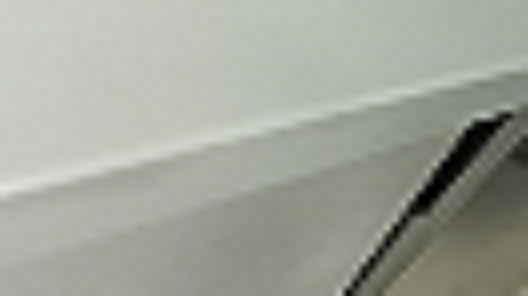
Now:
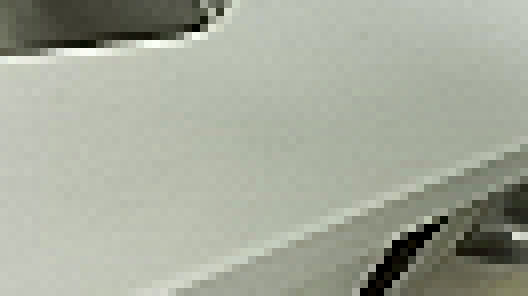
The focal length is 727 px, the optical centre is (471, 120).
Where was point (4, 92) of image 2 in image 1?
out of view
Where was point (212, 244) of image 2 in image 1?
[307, 98]
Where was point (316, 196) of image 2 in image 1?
[395, 72]
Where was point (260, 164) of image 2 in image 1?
[347, 40]
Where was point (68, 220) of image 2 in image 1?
[189, 63]
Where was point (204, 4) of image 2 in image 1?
out of view
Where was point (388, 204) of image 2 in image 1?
[457, 89]
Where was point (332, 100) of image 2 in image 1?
out of view
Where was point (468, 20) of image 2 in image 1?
out of view
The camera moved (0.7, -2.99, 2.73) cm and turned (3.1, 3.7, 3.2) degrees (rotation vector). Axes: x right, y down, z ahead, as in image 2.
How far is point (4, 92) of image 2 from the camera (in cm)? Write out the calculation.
In image 1: out of view, so can't triangulate
Estimated depth ≈ 23.8 cm
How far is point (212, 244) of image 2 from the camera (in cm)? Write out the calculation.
In image 1: (307, 98)
Lens distortion: small
Corrected for the turn = (307, 98) rotated by (-3.1, -3.7, -3.2) degrees = (257, 148)
Shift in y = 148 - 244 = -96 px
Pixels from centre = 148 - 120 = 28 px
Depth = (focal length × move down - pixels from centre × move ahead) / shift = (727 × (-2.99) - 28 × 2.73) / (-96) = (-2173.73 - 76.44) / (-96) = -2250.17 / (-96) = 23.4 cm
